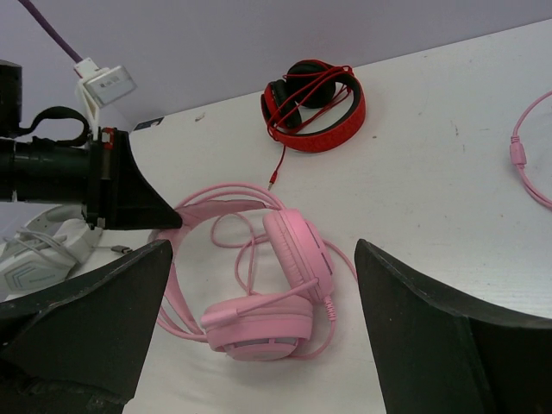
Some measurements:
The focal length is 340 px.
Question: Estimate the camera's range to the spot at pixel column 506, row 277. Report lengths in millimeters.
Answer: 314

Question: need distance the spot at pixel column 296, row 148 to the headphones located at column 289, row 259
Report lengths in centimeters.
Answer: 26.9

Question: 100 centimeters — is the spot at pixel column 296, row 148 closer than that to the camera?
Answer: yes

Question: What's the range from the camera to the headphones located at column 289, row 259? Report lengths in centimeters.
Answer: 33.6

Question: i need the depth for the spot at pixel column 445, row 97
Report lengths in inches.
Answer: 19.6

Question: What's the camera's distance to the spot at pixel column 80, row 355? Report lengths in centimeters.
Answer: 8.3

